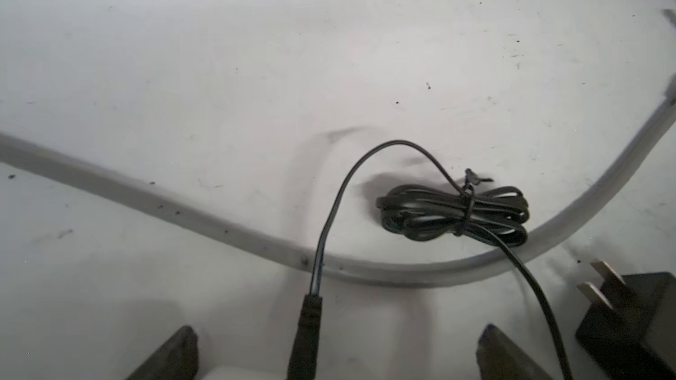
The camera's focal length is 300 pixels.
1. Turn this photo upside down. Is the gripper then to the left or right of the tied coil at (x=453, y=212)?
right
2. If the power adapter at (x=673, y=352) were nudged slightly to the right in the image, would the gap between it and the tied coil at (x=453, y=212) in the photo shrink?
no
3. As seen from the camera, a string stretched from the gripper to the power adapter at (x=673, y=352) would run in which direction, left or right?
right
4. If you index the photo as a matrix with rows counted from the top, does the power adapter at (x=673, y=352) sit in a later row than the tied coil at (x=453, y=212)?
yes
